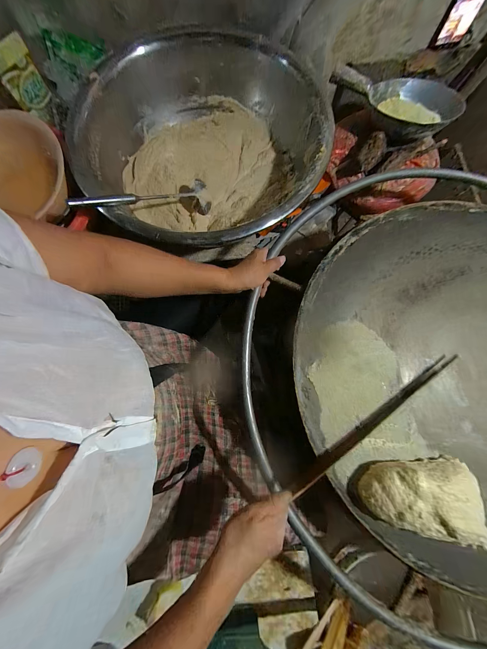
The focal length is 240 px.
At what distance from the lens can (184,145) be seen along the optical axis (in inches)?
26.22

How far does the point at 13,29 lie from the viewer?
1.794ft

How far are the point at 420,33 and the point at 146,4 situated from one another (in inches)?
29.65

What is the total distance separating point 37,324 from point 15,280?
38 millimetres

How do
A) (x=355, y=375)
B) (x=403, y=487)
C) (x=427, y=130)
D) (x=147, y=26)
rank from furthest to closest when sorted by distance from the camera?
(x=147, y=26), (x=427, y=130), (x=355, y=375), (x=403, y=487)

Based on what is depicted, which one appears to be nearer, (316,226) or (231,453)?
(231,453)

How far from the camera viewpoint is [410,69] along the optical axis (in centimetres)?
73.1

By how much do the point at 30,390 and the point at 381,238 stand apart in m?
0.55

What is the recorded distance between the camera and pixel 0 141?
1.840 feet

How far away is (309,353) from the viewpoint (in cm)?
41.4

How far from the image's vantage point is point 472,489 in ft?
1.13

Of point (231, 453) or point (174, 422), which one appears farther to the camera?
point (231, 453)

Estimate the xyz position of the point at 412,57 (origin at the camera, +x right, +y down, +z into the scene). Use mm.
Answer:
(506, -804, 713)

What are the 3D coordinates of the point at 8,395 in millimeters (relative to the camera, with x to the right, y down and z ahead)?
(-158, 47, 158)

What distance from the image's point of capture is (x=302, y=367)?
40.9 cm

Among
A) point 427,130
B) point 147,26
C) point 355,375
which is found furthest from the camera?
point 147,26

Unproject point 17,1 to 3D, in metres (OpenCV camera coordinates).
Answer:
(-0.530, -0.760, 0.523)

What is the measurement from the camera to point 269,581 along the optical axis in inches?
20.14

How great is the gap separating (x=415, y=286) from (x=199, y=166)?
63.8 centimetres

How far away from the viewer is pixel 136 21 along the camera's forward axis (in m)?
0.66

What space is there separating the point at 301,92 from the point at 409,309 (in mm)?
641

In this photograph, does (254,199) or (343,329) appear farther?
(254,199)

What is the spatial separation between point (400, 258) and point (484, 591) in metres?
0.51
